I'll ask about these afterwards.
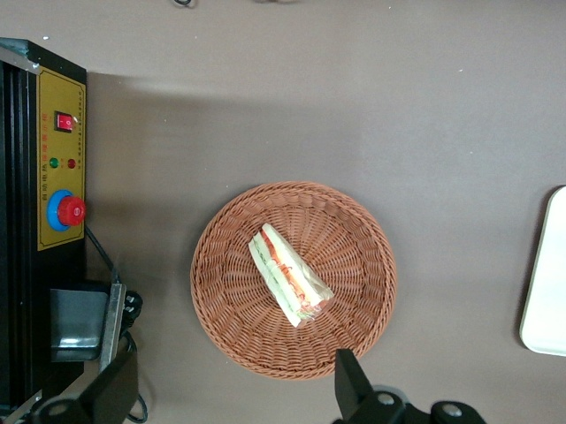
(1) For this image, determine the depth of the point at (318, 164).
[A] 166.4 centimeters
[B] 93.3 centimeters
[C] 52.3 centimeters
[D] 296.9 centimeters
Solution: [C] 52.3 centimeters
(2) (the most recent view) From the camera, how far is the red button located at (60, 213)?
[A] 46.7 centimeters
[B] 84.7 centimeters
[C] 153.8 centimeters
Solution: [A] 46.7 centimeters
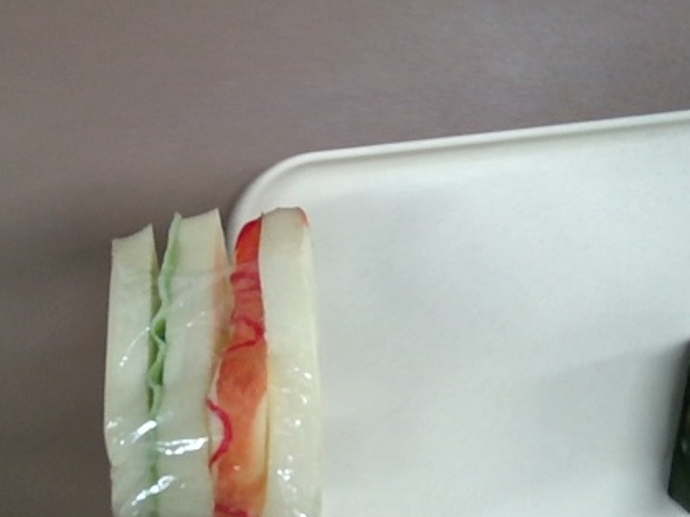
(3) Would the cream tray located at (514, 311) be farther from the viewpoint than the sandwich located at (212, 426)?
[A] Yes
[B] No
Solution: [A] Yes
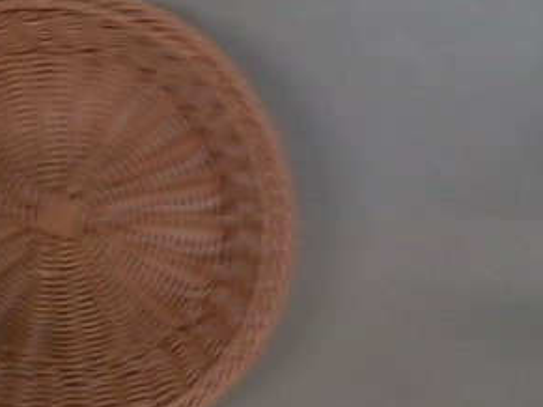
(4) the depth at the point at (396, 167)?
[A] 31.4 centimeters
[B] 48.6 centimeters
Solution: [B] 48.6 centimeters
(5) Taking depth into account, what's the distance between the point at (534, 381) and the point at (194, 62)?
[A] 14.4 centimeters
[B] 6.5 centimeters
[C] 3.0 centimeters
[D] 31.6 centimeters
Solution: [D] 31.6 centimeters
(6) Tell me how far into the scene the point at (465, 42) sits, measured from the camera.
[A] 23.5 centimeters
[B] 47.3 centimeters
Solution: [B] 47.3 centimeters
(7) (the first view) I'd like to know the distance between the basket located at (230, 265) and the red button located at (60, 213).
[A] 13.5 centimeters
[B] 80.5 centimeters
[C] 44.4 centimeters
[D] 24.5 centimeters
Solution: [D] 24.5 centimeters
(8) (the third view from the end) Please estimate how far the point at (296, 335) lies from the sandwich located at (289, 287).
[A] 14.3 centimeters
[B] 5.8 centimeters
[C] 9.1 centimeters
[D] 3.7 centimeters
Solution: [A] 14.3 centimeters
